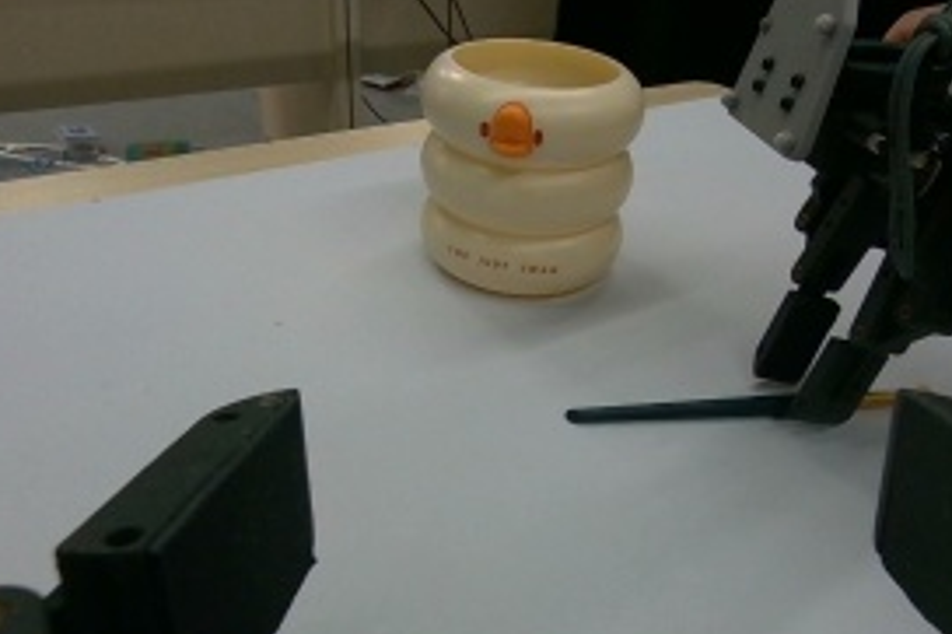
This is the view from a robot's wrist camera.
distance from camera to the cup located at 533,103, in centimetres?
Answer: 31 centimetres
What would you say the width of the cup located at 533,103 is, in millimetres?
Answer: 98 millimetres
